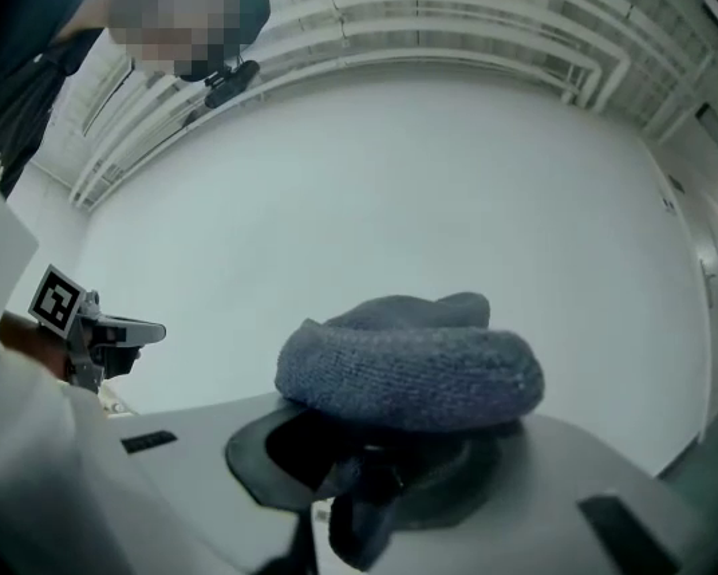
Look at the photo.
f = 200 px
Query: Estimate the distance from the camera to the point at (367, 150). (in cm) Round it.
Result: 68 cm
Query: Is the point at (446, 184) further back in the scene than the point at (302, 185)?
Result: nope
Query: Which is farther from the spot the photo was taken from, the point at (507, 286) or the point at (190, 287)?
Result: the point at (190, 287)
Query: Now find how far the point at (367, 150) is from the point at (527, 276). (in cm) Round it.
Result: 70 cm
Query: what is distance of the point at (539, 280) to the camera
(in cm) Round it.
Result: 46 cm
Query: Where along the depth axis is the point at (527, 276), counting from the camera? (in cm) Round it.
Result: 47 cm
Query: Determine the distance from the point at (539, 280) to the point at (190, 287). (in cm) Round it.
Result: 121 cm
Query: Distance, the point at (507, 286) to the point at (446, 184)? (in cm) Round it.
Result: 38 cm
